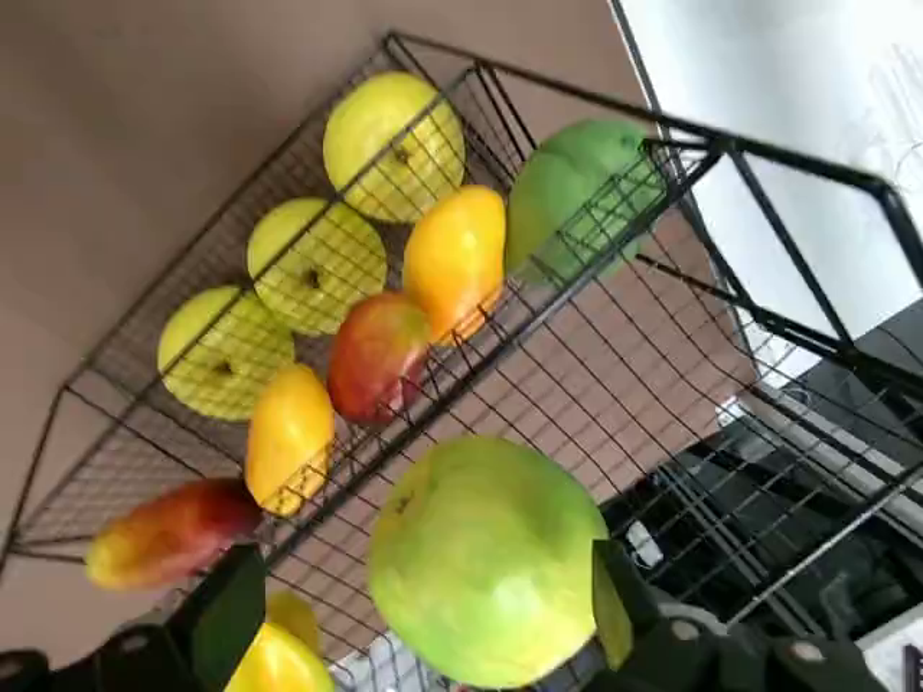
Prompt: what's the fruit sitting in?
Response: A black wire basket rack

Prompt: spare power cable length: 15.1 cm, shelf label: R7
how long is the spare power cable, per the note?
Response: 15.1 cm

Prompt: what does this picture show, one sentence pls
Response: A wrist-camera view of a black wire basket rack with green, yellow and red fruit in it, and dark gripper fingers at the bottom edge.

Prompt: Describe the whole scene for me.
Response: A black wire rack holds what look like pieces of fruit: three yellow-green apples, two yellow-orange mango-like fruits, two red and yellow ones and a rounded green one. A large green, roughly round fruit is close to the camera near the dark gripper fingers, with a bright yellow object at the bottom edge. Behind the rack are a plain brownish surface and a white area.

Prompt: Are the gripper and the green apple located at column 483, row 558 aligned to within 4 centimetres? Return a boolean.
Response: true

